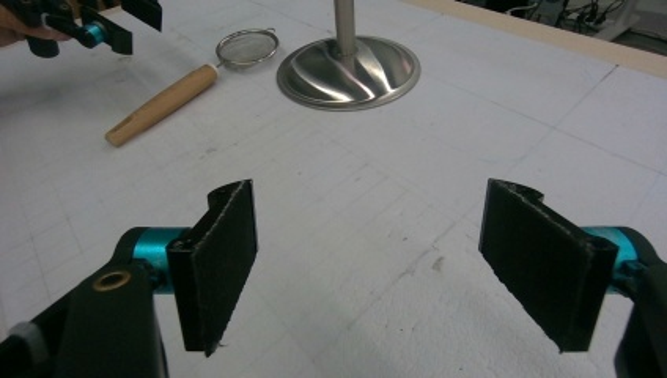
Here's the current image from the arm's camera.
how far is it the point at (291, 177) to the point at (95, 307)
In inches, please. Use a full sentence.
The 3D distance between the point at (291, 177) and the point at (95, 307) comes to 8.0 inches.
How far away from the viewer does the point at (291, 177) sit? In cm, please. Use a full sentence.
The depth of the point at (291, 177) is 25.9 centimeters.
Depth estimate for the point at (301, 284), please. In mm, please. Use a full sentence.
The estimated depth of the point at (301, 284) from the camera is 199 millimeters.
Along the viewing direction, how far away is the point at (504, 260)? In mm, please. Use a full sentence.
The z-distance from the camera to the point at (504, 260) is 94 millimeters.
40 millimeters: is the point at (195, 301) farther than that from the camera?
yes
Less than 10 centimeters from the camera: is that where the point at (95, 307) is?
yes
